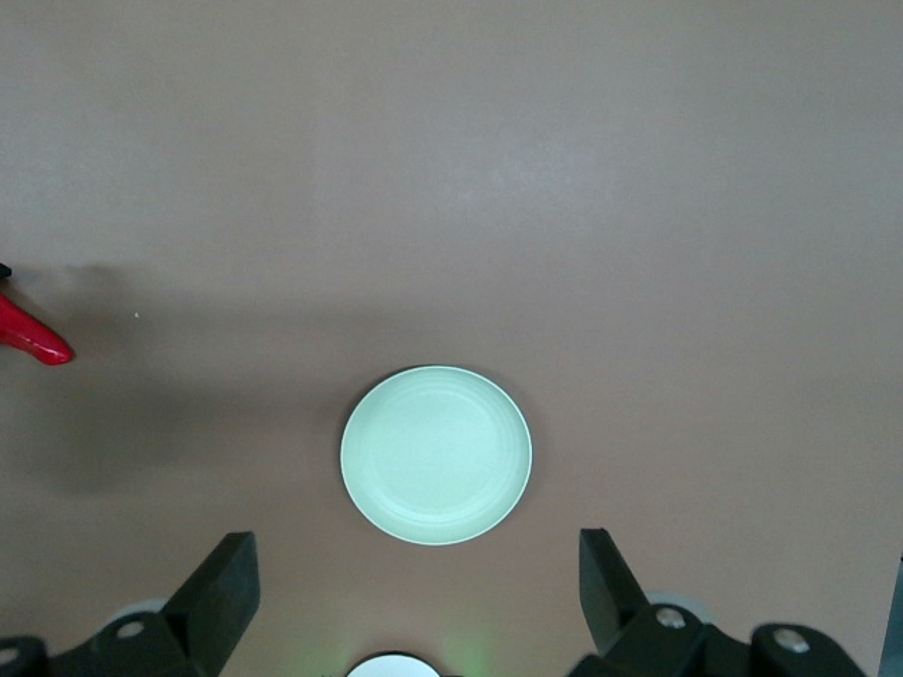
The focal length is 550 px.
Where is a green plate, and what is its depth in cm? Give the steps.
Pixel: (436, 456)
Edge pixels: (340, 455), (532, 455)
Span in pixels = 532 - 340 = 192 px
Real span ≈ 22.7 cm
Distance = focal length * real span / span in pixels = 550 * 22.7 / 192 = 65.0 cm
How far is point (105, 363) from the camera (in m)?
0.628
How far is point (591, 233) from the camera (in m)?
0.618
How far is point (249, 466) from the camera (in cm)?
66.0
